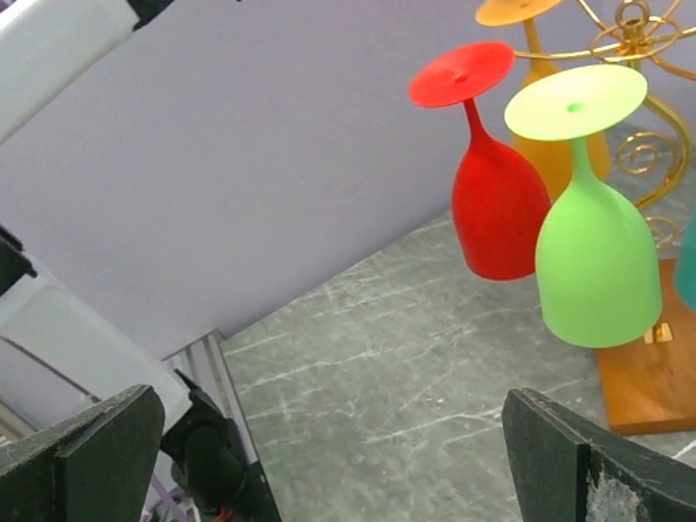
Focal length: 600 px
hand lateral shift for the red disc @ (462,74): Right by 3.1 inches.
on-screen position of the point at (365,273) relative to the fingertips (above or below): Above.
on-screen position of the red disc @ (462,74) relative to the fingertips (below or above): Above.
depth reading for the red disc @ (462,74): 16.2 inches.
